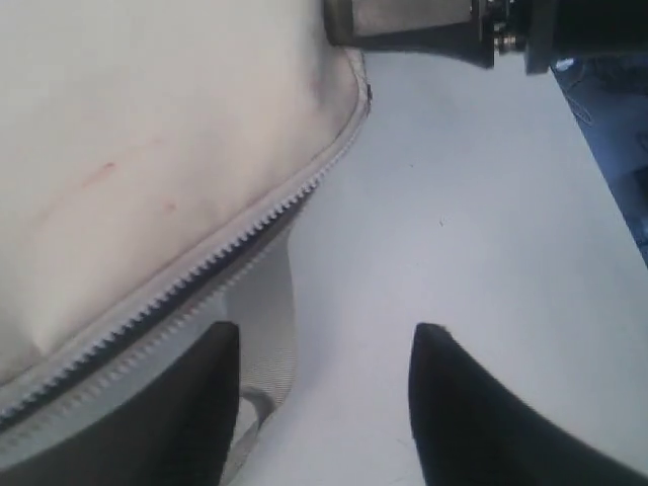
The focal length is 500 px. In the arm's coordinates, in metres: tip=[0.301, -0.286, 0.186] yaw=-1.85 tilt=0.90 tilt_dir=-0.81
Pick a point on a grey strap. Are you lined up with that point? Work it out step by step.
Grey strap: at (264, 345)
Spot straight below the gripper: (138, 390)
Error right in the image ≈ 0.069 m
Error up in the image ≈ 0.027 m
Image right, in the arm's axes = (cos(yaw), sin(yaw)) = (cos(-1.85), sin(-1.85)) = (-0.276, -0.961)
Image up, in the arm's axes = (-sin(yaw), cos(yaw)) = (0.961, -0.276)
Move = error right * image right + error up * image up = 0.069 * (-0.276, -0.961) + 0.027 * (0.961, -0.276) = (0.007, -0.074) m
Goal = tip + move = (0.301, -0.286) + (0.007, -0.074) = (0.308, -0.360) m
Length of the move = sqrt(0.007^2 + (-0.074)^2) = 0.074 m
Lined up (within 0.02 m)? 0.074 >= 0.02, so no
